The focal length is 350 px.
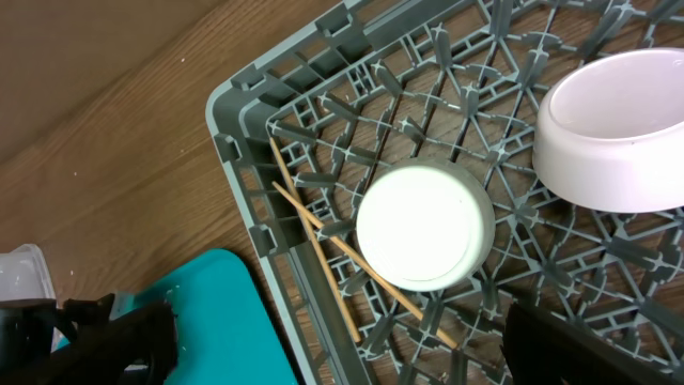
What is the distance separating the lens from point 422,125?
0.353 metres

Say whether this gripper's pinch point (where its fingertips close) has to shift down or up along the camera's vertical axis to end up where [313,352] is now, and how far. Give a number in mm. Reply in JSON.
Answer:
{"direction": "down", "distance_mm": 116}

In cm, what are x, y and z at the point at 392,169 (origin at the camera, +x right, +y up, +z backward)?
(4.2, 1.7, -27.3)

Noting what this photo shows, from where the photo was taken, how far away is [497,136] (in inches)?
12.82

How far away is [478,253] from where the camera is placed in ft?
0.831

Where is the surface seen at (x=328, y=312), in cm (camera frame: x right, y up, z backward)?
(-1.1, -12.4, -35.2)

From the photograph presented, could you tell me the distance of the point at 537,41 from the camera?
30.7cm

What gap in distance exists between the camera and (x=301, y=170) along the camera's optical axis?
398 millimetres

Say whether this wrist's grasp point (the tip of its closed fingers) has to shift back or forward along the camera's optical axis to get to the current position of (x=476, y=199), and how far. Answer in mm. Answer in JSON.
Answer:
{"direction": "forward", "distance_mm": 162}

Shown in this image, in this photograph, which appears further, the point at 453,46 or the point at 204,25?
the point at 204,25

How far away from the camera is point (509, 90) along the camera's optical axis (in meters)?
0.315

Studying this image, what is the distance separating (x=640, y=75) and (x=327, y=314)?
31.1 centimetres

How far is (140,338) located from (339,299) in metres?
0.305

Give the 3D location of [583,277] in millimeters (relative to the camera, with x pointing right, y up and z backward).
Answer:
(212, -75, -298)

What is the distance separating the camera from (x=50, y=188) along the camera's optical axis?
582mm

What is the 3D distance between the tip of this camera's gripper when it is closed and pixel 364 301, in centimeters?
29.3

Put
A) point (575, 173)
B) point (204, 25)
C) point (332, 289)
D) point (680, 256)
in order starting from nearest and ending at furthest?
point (575, 173), point (680, 256), point (332, 289), point (204, 25)

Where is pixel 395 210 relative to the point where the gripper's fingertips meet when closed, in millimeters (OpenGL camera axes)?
(44, 20, -172)

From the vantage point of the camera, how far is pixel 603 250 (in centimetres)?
29.1

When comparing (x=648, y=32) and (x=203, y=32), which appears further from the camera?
(x=203, y=32)

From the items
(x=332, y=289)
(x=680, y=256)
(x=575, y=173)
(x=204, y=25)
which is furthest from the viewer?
(x=204, y=25)

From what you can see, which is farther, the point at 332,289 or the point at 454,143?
the point at 332,289

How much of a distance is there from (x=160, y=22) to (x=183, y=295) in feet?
1.263

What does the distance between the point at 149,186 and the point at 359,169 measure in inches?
12.63

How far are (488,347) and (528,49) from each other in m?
0.282

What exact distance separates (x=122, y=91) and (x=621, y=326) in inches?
26.22

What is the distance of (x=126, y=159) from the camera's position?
517 mm
